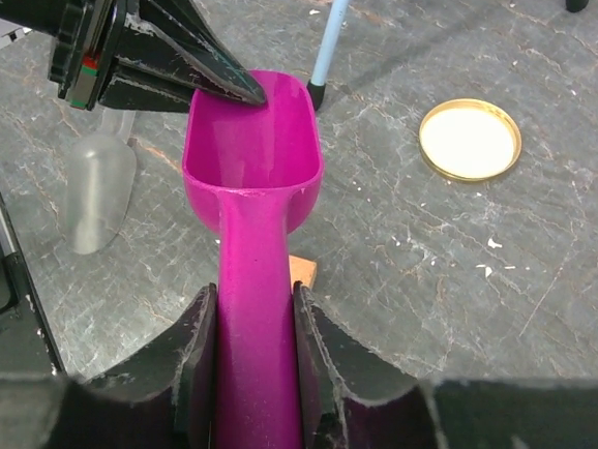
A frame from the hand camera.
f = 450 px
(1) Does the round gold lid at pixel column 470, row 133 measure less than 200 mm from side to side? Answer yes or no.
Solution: yes
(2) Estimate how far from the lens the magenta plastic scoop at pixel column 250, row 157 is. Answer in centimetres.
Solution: It's 23.0 cm away.
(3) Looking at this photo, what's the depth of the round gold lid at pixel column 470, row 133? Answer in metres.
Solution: 0.403 m.
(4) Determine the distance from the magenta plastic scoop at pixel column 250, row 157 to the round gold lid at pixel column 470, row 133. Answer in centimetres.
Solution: Close to 26.5 cm.
